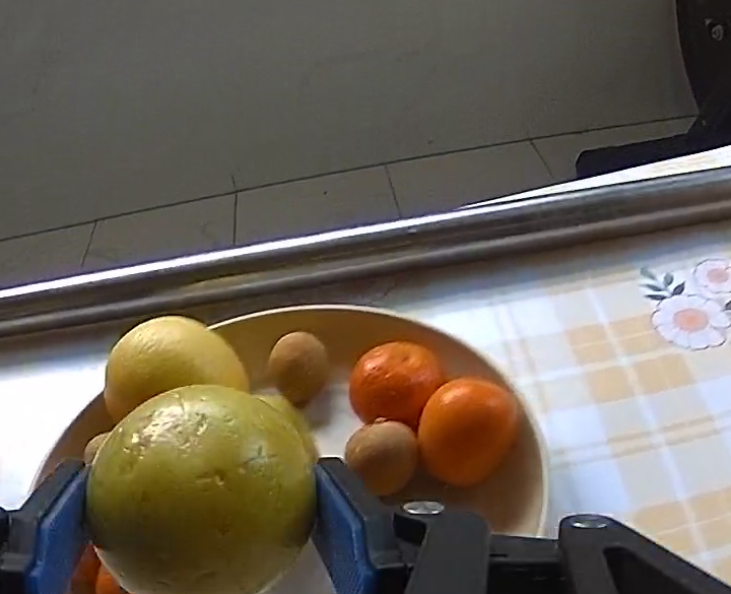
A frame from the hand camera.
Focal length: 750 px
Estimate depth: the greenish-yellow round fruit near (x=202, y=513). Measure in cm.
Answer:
About 11.5 centimetres.
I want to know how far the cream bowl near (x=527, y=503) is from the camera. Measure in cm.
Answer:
The camera is 25.1 centimetres from the cream bowl near (x=527, y=503).
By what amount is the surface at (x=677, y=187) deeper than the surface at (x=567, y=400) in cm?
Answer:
About 7.3 centimetres further away.
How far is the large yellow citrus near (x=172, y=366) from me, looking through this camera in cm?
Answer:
It's about 28.2 centimetres away.
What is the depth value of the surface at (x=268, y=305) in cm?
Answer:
It's 38.6 centimetres away.
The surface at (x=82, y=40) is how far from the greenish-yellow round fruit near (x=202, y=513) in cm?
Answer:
Somewhere around 131.9 centimetres.
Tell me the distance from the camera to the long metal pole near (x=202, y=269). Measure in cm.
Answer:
I'd estimate 38.5 centimetres.
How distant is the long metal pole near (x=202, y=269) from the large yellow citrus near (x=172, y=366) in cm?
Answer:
It's about 11.2 centimetres.
